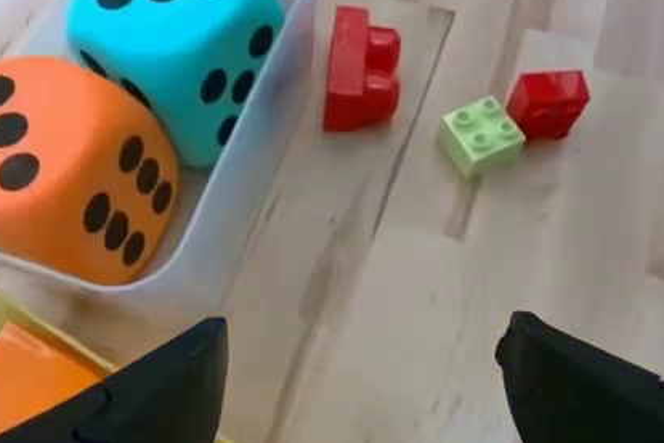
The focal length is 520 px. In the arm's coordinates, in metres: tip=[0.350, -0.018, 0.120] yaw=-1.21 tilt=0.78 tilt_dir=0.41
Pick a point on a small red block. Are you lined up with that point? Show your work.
Small red block: at (549, 100)
Going straight down, the gripper lands at: (353, 415)
Gap right in the picture ≈ 0.101 m
Gap up in the picture ≈ 0.147 m
Picture right, in the arm's axes = (cos(yaw), sin(yaw)) = (cos(-1.21), sin(-1.21)) = (0.353, -0.936)
Picture up, in the arm's axes = (-sin(yaw), cos(yaw)) = (0.936, 0.353)
Move = gap right × picture right + gap up × picture up = 0.101 × (0.353, -0.936) + 0.147 × (0.936, 0.353) = (0.173, -0.043) m
New position = tip + move = (0.350, -0.018) + (0.173, -0.043) = (0.523, -0.061) m
Length of the move = √(0.173² + (-0.043)²) = 0.178 m
Lined up (within 0.02 m)? 0.178 ≥ 0.02, so no
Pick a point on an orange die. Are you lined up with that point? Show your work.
Orange die: at (48, 169)
Going straight down, the gripper lands at: (353, 415)
Gap right in the picture ≈ -0.112 m
Gap up in the picture ≈ 0.079 m
Picture right, in the arm's axes = (cos(yaw), sin(yaw)) = (cos(-1.21), sin(-1.21)) = (0.353, -0.936)
Picture up, in the arm's axes = (-sin(yaw), cos(yaw)) = (0.936, 0.353)
Move = gap right × picture right + gap up × picture up = -0.112 × (0.353, -0.936) + 0.079 × (0.936, 0.353) = (0.034, 0.133) m
New position = tip + move = (0.350, -0.018) + (0.034, 0.133) = (0.384, 0.115) m
Length of the move = √(0.034² + 0.133²) = 0.137 m
Lined up (within 0.02 m)? 0.137 ≥ 0.02, so no
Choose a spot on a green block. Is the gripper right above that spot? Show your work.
Green block: at (481, 132)
Going straight down, the gripper lands at: (353, 415)
Gap right in the picture ≈ 0.069 m
Gap up in the picture ≈ 0.134 m
Picture right, in the arm's axes = (cos(yaw), sin(yaw)) = (cos(-1.21), sin(-1.21)) = (0.353, -0.936)
Picture up, in the arm's axes = (-sin(yaw), cos(yaw)) = (0.936, 0.353)
Move = gap right × picture right + gap up × picture up = 0.069 × (0.353, -0.936) + 0.134 × (0.936, 0.353) = (0.150, -0.017) m
New position = tip + move = (0.350, -0.018) + (0.150, -0.017) = (0.500, -0.035) m
Length of the move = √(0.150² + (-0.017)²) = 0.151 m
Lined up (within 0.02 m)? 0.151 ≥ 0.02, so no
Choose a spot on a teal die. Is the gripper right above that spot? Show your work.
Teal die: at (172, 24)
Going straight down, the gripper lands at: (353, 415)
Gap right in the picture ≈ -0.074 m
Gap up in the picture ≈ 0.149 m
Picture right, in the arm's axes = (cos(yaw), sin(yaw)) = (cos(-1.21), sin(-1.21)) = (0.353, -0.936)
Picture up, in the arm's axes = (-sin(yaw), cos(yaw)) = (0.936, 0.353)
Move = gap right × picture right + gap up × picture up = -0.074 × (0.353, -0.936) + 0.149 × (0.936, 0.353) = (0.113, 0.122) m
New position = tip + move = (0.350, -0.018) + (0.113, 0.122) = (0.463, 0.104) m
Length of the move = √(0.113² + 0.122²) = 0.166 m
Lined up (within 0.02 m)? 0.166 ≥ 0.02, so no
